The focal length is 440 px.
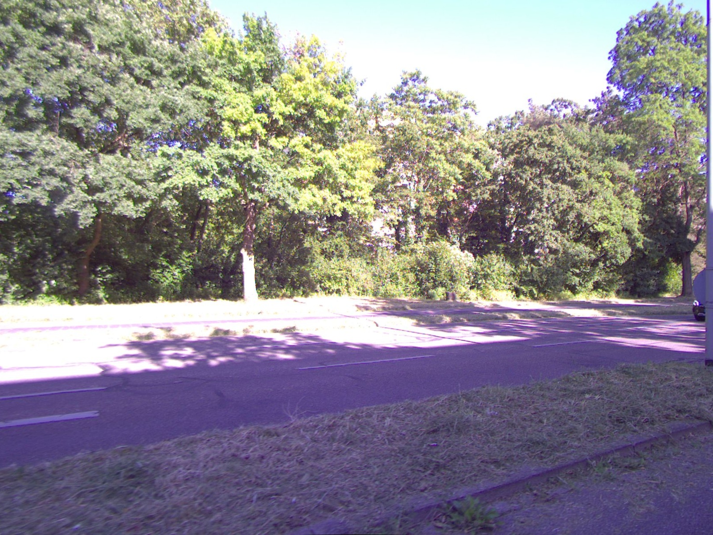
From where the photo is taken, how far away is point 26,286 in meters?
18.7

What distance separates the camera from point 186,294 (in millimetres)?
24541

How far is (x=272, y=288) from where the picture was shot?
1035 inches

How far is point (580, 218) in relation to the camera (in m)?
29.5

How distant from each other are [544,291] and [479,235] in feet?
26.3

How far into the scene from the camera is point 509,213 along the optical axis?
124 feet

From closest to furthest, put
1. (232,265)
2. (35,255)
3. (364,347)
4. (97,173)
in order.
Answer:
1. (364,347)
2. (97,173)
3. (35,255)
4. (232,265)

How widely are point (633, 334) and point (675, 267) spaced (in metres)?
40.1

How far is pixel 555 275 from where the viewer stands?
2935 cm

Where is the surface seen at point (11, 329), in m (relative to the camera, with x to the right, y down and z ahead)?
(-8.79, 1.51, 11.18)

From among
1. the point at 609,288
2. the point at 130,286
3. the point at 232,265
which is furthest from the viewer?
the point at 609,288

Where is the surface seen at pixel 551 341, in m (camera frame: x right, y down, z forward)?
(4.69, 1.70, 10.54)

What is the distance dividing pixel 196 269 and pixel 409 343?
63.0 ft

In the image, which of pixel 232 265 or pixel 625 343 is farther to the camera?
pixel 232 265

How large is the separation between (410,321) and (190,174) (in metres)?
8.88

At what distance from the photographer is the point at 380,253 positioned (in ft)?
99.5

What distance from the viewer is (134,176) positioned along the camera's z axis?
49.0 ft

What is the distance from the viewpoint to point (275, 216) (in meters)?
29.9

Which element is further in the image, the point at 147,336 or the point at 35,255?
the point at 35,255

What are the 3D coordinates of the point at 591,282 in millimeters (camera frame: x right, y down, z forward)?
(18369, 1119, 34240)

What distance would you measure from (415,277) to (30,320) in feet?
68.5

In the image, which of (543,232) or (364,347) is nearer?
(364,347)

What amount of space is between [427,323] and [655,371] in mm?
8624
